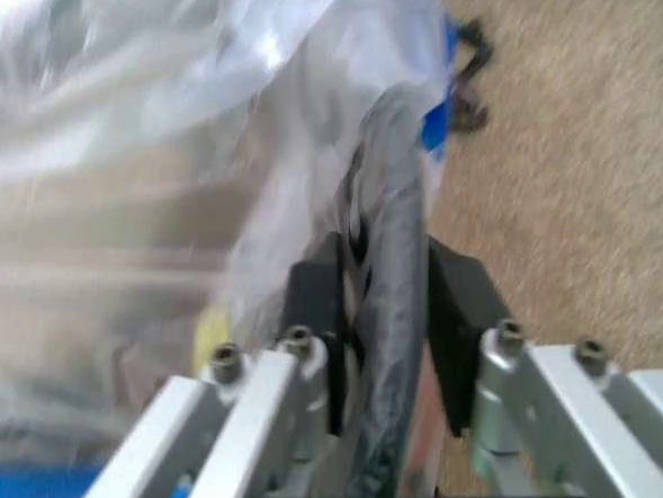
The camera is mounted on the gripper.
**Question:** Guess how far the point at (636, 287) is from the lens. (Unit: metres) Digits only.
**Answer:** 0.269

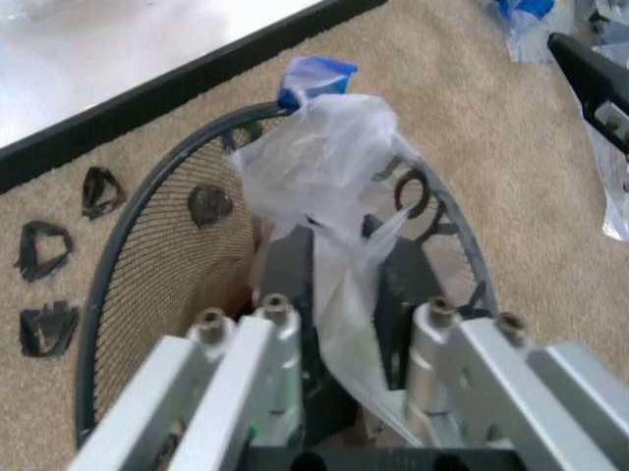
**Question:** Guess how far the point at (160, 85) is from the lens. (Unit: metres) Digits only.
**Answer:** 0.481

